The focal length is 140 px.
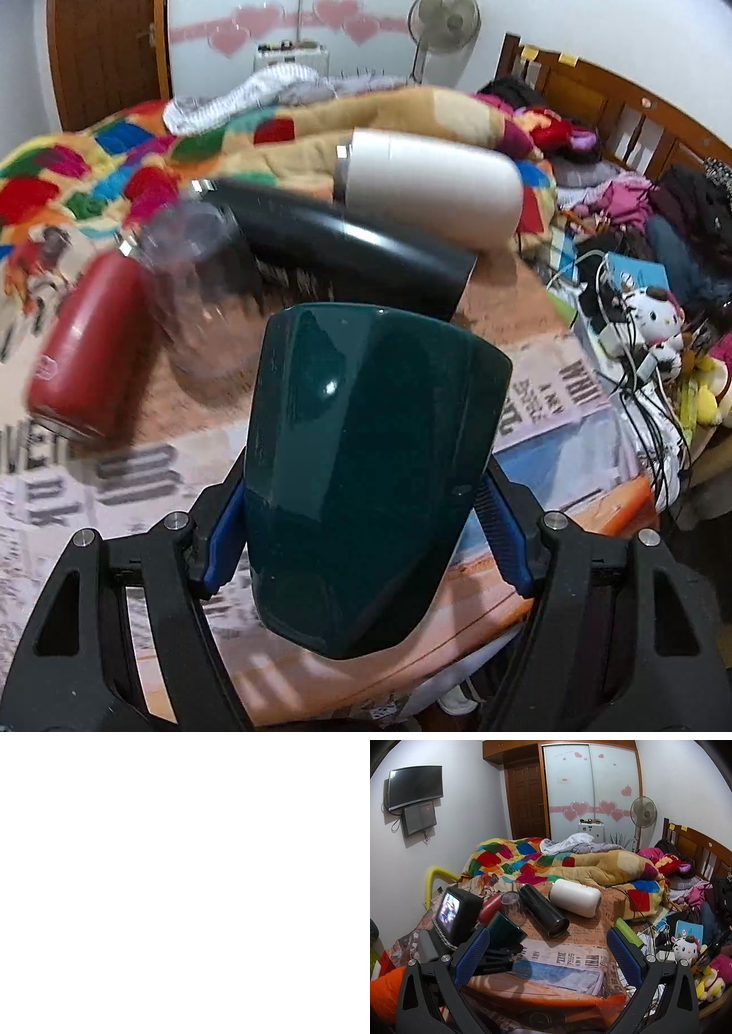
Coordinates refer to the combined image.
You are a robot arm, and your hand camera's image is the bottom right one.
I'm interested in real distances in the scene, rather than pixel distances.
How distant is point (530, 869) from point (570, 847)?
12.43 inches

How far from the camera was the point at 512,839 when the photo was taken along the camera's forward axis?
116.15 inches

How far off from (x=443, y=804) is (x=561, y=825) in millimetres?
1741

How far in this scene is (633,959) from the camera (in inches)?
2.75

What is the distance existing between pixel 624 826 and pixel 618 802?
0.39m

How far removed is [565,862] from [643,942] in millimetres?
625

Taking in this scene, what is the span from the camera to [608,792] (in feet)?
5.16

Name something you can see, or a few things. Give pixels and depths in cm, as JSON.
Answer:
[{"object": "patchwork quilt", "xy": [528, 860], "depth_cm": 94.5}]

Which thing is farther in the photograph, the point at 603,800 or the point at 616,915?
the point at 603,800

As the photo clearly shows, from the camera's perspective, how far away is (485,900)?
1.646 ft

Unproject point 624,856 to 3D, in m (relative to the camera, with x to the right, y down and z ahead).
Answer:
(0.410, -0.174, 0.639)

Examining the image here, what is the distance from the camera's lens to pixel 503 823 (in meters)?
2.63

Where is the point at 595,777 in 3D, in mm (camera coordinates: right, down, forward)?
(730, -1672, 1477)

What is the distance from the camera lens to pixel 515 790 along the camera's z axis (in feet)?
7.57

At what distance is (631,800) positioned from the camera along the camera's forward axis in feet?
5.03

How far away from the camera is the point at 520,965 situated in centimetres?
28.8

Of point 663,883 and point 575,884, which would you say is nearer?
point 575,884

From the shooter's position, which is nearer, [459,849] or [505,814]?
[459,849]
